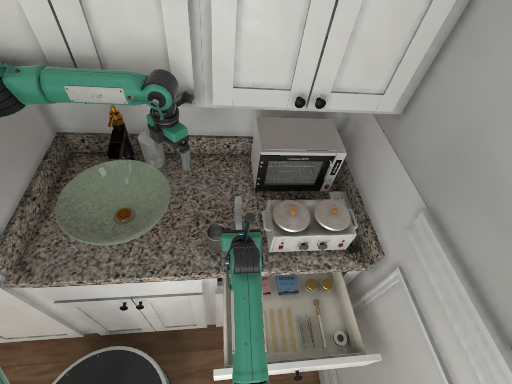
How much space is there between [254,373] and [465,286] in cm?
52.1

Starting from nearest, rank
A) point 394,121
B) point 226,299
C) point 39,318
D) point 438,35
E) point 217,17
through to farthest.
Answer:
1. point 217,17
2. point 438,35
3. point 394,121
4. point 226,299
5. point 39,318

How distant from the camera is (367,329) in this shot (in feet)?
3.634

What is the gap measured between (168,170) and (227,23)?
2.520 feet

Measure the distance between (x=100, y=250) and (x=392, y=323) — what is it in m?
1.054

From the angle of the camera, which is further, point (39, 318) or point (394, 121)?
point (39, 318)

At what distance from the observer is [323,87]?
77.7 cm

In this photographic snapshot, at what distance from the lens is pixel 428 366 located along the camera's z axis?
0.788 m

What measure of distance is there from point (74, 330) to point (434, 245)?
1620 millimetres

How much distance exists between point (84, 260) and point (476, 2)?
133.6 centimetres

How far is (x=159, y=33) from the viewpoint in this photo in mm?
637

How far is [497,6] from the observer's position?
59.2cm

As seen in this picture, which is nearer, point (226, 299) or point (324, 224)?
point (324, 224)

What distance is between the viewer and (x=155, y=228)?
3.503 ft

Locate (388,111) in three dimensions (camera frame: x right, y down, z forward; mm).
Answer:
(414, -252, 864)

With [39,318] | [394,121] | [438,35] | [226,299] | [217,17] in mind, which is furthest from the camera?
[39,318]

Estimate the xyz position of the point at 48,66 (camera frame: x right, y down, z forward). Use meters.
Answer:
(-0.473, -0.286, 0.631)

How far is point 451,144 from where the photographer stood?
2.329 feet

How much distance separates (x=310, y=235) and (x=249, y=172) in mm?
465

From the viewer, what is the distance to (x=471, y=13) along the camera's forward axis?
65.2 cm

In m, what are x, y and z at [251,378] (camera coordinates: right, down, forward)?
(-0.009, 0.373, 0.553)

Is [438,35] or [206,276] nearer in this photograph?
[438,35]

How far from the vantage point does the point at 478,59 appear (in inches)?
25.02
